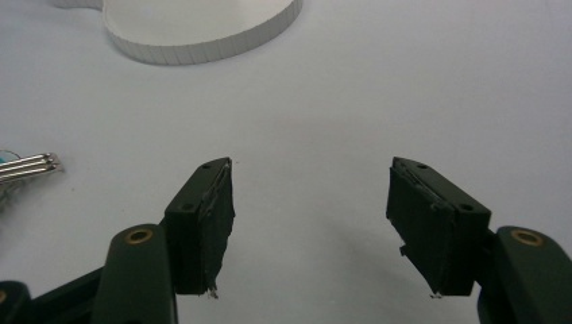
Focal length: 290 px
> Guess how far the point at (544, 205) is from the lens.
around 5.2 inches
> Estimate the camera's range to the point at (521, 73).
around 7.2 inches
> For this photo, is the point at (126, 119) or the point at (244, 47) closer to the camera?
the point at (126, 119)
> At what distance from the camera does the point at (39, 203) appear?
around 6.0 inches
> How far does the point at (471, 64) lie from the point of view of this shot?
around 7.5 inches
